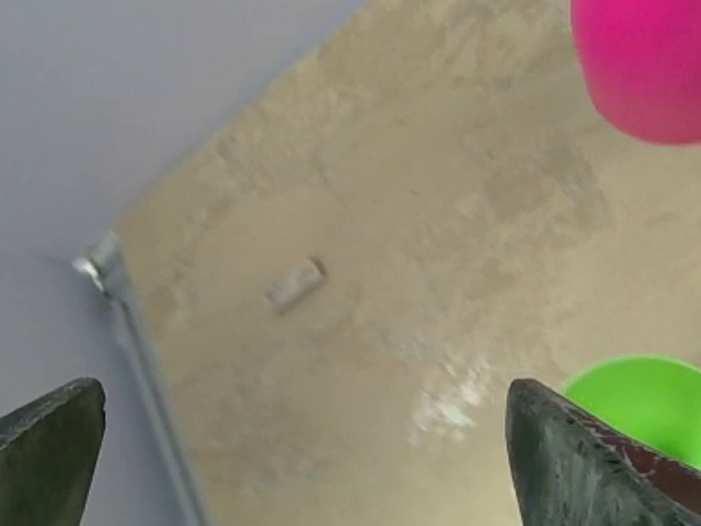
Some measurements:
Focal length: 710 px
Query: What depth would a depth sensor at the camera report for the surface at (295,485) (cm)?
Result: 54.0
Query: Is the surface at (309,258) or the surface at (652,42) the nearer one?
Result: surface at (652,42)
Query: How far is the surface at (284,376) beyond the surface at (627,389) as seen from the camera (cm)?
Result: 25.5
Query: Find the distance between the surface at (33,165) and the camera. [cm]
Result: 62.0
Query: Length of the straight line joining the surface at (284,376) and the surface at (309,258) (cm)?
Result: 9.9
